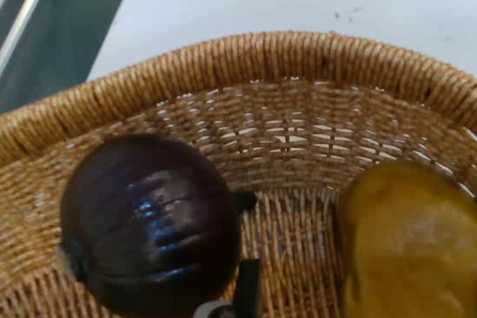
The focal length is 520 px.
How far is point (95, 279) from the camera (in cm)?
19.7
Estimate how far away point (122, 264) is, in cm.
19.0
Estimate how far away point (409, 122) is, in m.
0.217
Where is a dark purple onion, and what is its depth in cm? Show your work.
Location: (149, 227)
Edge pixels: (61, 227), (239, 227)
Apparent span = 239 - 61 = 178 px
Real span ≈ 6.8 cm
Distance = focal length × real span / apparent span = 520 × 6.8 / 178 = 19.9 cm
